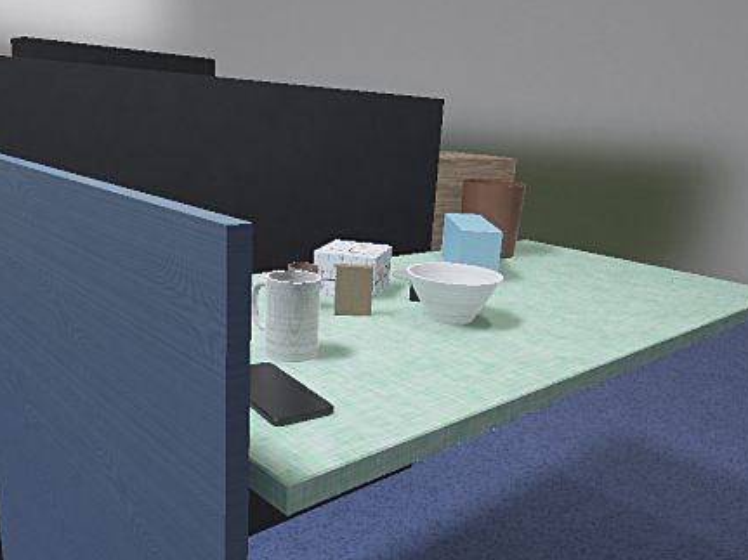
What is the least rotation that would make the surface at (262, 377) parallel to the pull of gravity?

approximately 90 degrees

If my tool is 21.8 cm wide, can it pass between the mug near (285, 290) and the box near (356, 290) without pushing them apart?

no

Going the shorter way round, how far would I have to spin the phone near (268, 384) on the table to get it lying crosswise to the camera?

approximately 54 degrees

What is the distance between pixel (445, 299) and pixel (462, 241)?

approximately 32.2 cm

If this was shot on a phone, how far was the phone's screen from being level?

approximately 77 degrees

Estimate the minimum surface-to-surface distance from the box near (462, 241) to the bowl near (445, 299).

approximately 19.0 cm

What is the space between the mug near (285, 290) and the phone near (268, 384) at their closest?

approximately 2.6 cm

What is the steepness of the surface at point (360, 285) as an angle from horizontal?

approximately 90 degrees

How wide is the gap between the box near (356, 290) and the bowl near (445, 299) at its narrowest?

approximately 5.0 cm

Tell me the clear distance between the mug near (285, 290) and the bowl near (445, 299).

approximately 19.0 cm

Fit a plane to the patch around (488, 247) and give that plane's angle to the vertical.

approximately 0 degrees

